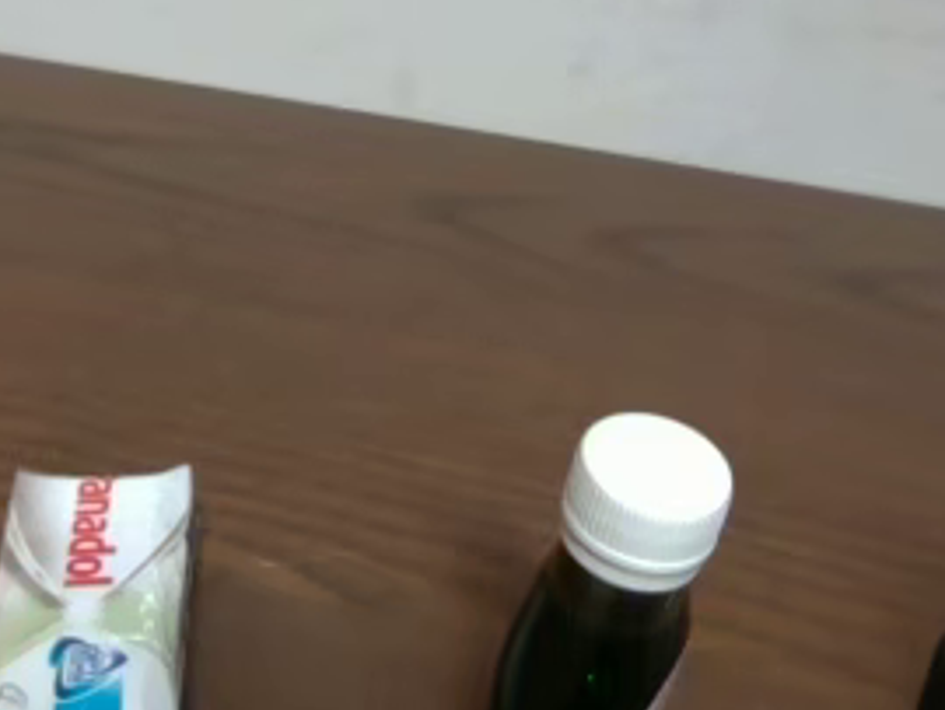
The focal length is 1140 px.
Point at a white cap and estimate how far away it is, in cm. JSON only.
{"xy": [649, 477], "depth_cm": 21.3}
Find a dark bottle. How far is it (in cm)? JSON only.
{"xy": [596, 641], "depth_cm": 22.0}
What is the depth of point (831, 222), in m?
0.585
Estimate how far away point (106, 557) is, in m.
0.286
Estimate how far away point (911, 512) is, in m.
0.391
